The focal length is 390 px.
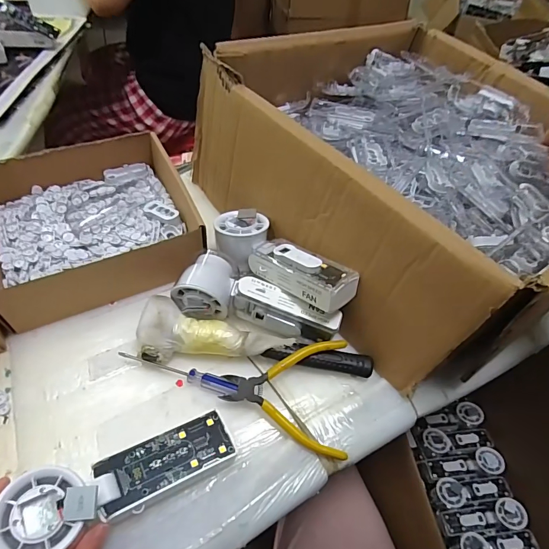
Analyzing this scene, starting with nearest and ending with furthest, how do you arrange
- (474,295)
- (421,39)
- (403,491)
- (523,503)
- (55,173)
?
(474,295) < (55,173) < (403,491) < (421,39) < (523,503)

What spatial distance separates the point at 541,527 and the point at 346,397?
2.344ft

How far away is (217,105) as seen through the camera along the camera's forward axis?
43.9 centimetres

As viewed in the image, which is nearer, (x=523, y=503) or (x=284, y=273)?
(x=284, y=273)

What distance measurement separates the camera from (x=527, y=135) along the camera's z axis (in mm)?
516

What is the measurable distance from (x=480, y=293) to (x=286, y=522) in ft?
1.48

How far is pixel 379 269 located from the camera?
34.0 cm

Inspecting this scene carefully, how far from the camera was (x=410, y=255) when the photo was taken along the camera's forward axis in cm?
31.3

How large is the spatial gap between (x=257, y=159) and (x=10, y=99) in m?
0.49

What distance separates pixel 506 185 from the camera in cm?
43.7

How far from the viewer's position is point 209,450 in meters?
0.30

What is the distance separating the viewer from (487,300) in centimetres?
27.6

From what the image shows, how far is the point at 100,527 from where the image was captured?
0.25 metres

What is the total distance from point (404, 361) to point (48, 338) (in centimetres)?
34.5

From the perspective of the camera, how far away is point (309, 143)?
357 millimetres

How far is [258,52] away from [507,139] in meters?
0.31

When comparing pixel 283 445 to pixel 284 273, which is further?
pixel 284 273

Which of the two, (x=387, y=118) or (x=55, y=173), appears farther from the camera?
(x=387, y=118)

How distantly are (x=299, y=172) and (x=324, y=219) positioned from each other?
50 mm

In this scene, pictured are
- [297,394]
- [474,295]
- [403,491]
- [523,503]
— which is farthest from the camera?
[523,503]

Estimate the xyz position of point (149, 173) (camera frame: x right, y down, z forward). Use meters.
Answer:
(-0.159, -0.125, 0.501)

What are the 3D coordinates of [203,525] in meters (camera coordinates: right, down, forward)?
(-0.056, 0.196, 0.283)

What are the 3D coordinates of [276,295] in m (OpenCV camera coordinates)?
(0.002, 0.022, 0.374)
